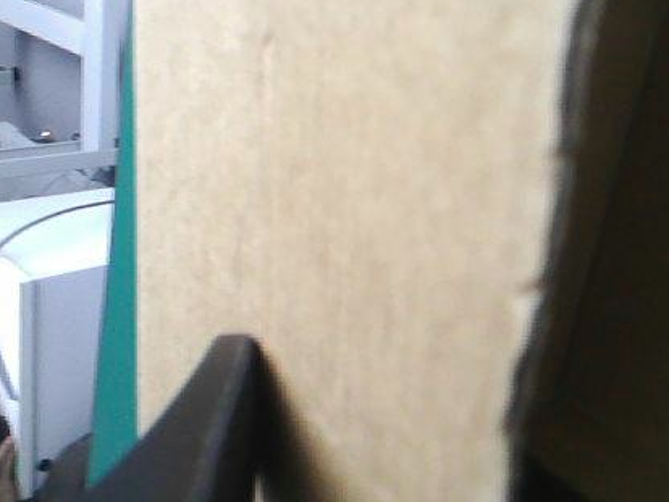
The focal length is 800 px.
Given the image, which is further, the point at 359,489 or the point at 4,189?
the point at 4,189

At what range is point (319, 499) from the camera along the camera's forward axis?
91 millimetres

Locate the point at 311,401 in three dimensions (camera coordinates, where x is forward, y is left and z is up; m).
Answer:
(0.092, 0.003, -0.017)

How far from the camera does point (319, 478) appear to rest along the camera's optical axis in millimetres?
91

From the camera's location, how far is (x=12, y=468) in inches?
51.72

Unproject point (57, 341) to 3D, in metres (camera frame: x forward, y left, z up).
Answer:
(1.293, 0.444, -0.144)

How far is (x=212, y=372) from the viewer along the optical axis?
103mm

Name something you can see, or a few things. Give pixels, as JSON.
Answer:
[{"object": "board", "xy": [354, 154]}]

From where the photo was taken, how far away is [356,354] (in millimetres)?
82

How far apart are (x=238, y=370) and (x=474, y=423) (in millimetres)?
42

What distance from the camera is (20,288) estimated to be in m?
1.228

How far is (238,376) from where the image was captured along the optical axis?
0.327 feet

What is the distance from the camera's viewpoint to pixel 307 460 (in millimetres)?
93

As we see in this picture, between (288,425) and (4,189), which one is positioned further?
(4,189)

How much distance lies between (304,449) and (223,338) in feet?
0.087

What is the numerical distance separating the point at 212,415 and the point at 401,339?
2.8 centimetres
